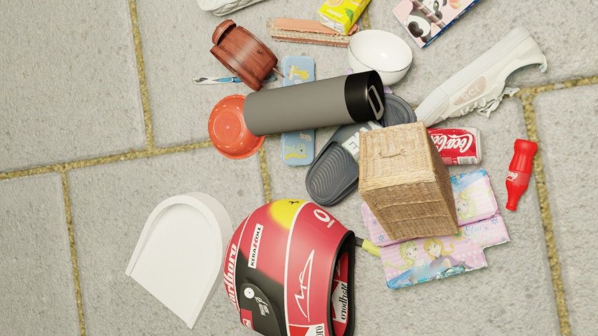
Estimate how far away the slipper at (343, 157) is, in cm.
102.8
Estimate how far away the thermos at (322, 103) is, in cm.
100.7
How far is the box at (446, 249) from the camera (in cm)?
100.7
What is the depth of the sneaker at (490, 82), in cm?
97.1
